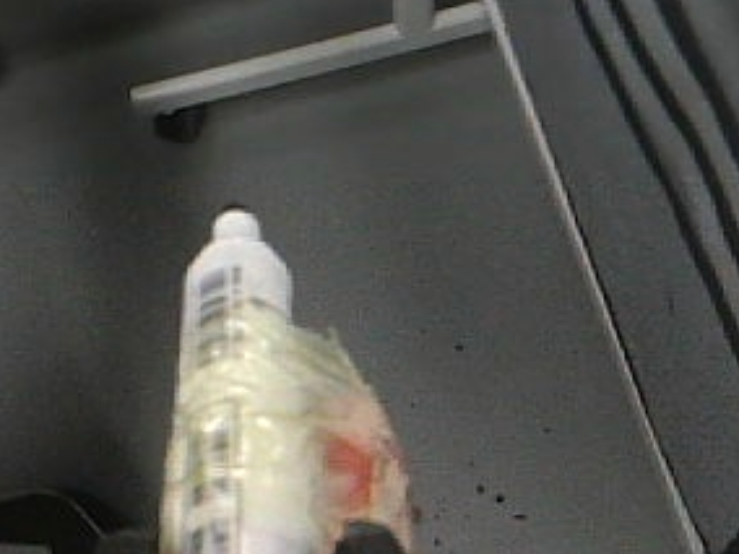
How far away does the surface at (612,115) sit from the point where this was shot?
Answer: Approx. 622 millimetres.
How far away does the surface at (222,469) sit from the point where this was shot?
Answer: Approx. 125 millimetres.
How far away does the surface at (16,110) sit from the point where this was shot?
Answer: Approx. 1341 millimetres.
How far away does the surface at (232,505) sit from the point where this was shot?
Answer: Approx. 120 millimetres.
